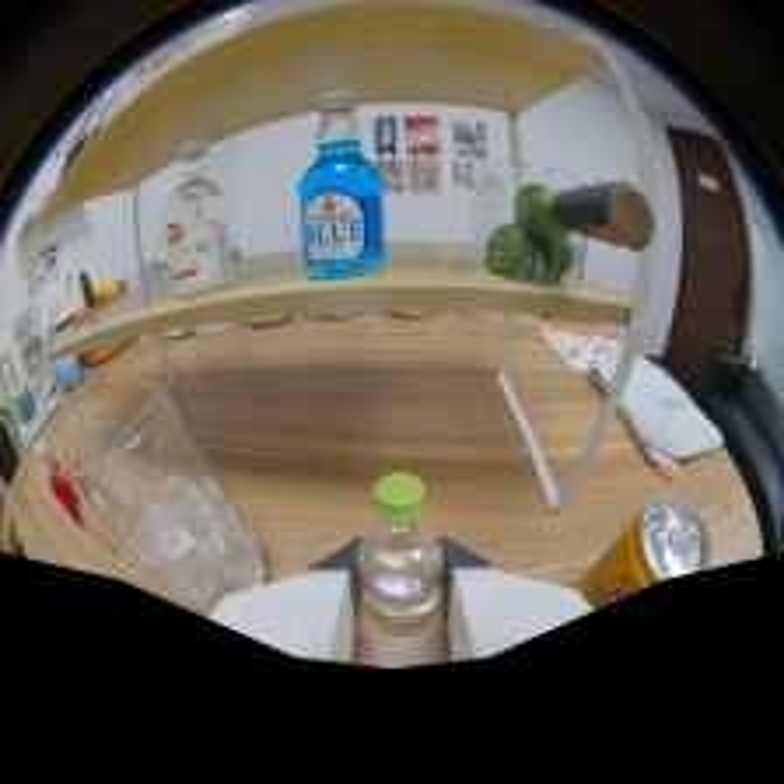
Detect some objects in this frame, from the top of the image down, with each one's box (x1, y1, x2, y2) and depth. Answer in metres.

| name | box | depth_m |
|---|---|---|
| blue liquor bottle | [298, 91, 385, 280] | 0.105 |
| clear glass container | [164, 136, 234, 298] | 0.117 |
| clear glass container | [472, 161, 588, 290] | 0.107 |
| green lime | [514, 186, 560, 242] | 0.097 |
| green lime | [483, 224, 532, 276] | 0.111 |
| green lime | [542, 231, 578, 287] | 0.104 |
| wooden shelf | [52, 242, 630, 360] | 0.132 |

